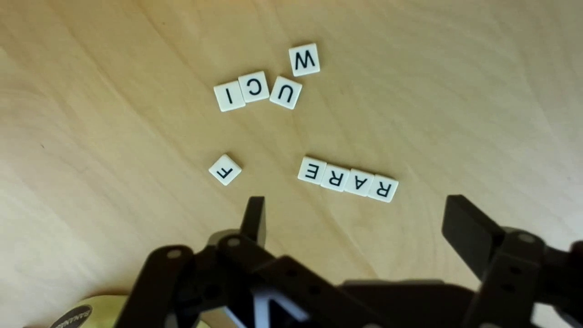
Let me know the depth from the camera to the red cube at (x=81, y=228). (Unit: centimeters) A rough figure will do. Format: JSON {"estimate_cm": null}
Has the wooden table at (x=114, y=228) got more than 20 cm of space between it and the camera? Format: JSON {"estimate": true}
